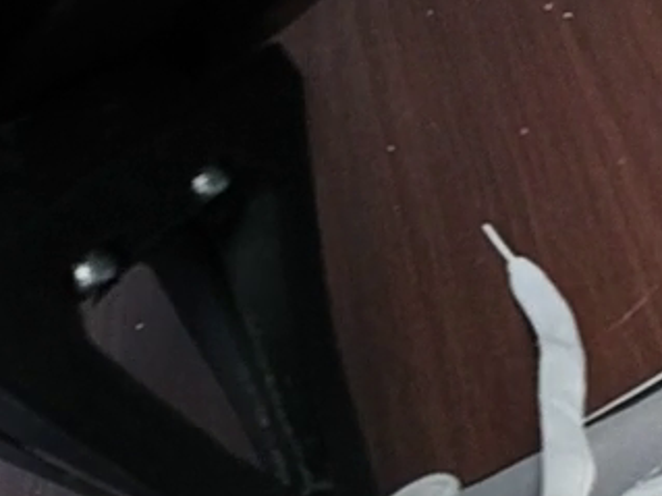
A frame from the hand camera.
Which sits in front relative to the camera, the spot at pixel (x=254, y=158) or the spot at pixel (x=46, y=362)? The spot at pixel (x=46, y=362).
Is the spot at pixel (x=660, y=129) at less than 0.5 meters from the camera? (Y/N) Y.
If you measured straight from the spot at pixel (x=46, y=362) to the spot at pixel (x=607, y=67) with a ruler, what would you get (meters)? 0.216 meters.
